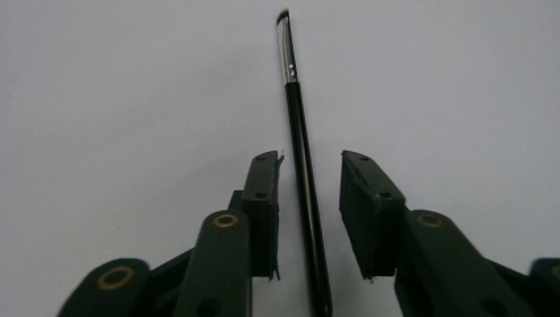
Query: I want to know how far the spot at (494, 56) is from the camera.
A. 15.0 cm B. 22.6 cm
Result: A.
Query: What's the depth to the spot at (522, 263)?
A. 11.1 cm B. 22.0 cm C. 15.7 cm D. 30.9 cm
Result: A.
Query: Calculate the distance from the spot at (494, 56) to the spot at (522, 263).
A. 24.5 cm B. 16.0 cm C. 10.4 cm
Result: C.
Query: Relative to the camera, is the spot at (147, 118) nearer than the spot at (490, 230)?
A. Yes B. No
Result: B.
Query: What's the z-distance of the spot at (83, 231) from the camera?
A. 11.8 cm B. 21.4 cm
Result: A.
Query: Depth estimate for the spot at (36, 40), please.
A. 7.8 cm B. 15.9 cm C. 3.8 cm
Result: B.
